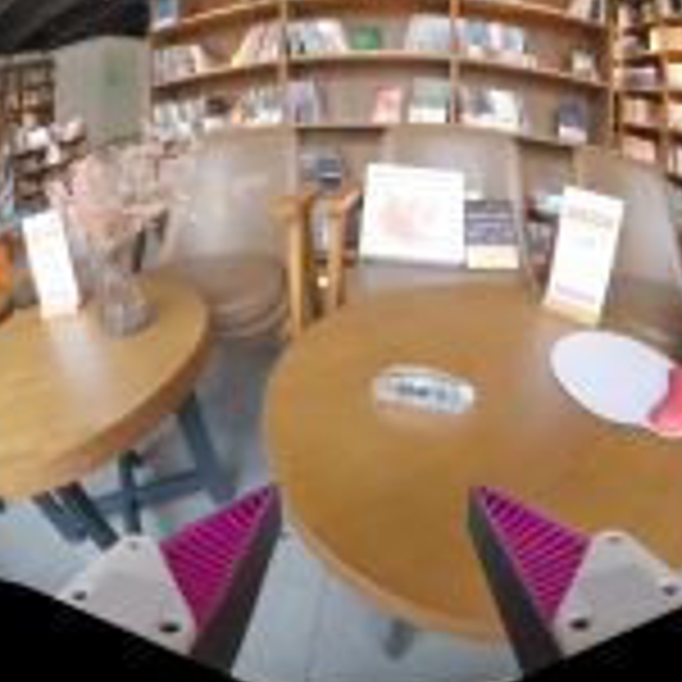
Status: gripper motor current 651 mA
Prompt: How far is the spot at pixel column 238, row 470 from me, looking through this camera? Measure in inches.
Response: I'd estimate 42.0 in.

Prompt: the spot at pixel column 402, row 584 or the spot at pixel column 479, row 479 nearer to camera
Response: The spot at pixel column 402, row 584 is nearer the lens.

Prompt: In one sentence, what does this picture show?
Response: It shows a gripper facing a wooden table in a seating area lined with bookshelves.

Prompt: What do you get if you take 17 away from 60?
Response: 43

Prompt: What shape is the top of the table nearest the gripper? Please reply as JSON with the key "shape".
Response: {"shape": "round"}

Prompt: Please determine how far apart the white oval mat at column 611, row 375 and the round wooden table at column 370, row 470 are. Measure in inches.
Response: About 14.4 in apart.

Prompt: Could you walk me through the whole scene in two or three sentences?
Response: Two wooden tables stand on a grey floor in front of tall shelves full of books, with brownish padded chairs around them. The left table holds a vase of dried pinkish flowers and a white sign, while the nearer one holds a small silvery object, another white sign and a pale mat with a red part. The two magenta and black fingers of a gripper reach in from the bottom.

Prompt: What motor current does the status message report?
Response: 651 mA

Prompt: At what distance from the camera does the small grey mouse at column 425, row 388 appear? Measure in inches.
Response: It's roughly 17.5 in from the lens.

